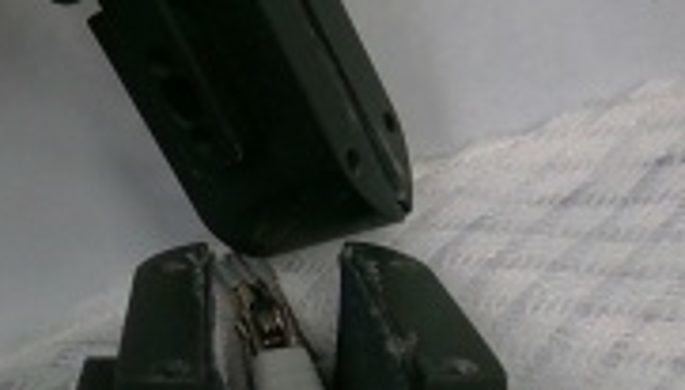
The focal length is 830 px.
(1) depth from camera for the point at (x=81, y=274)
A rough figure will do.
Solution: 12 centimeters.
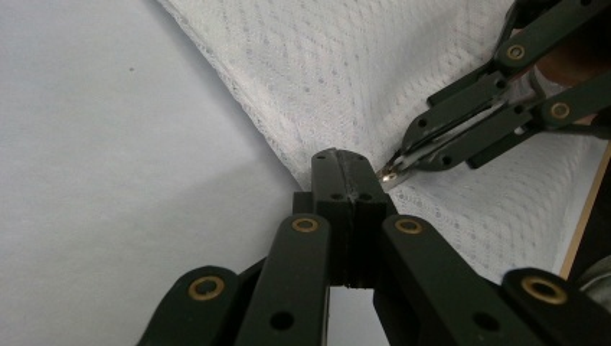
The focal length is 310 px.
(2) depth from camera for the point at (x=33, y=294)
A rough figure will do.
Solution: 8 centimeters.
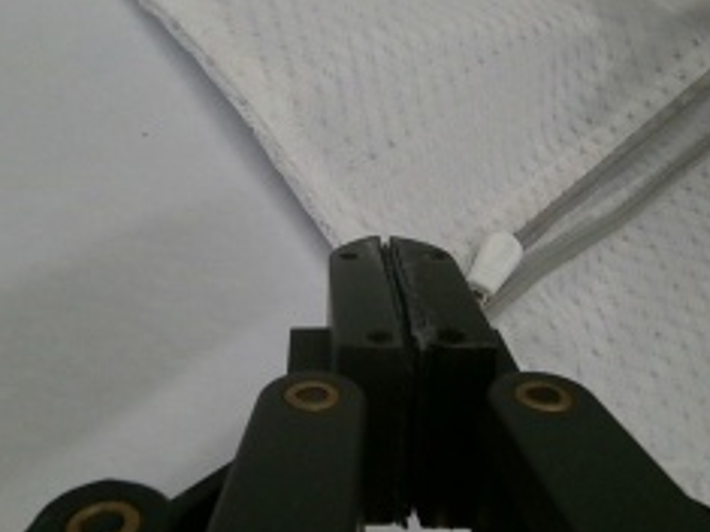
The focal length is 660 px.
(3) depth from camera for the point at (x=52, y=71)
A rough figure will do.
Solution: 15 centimeters.
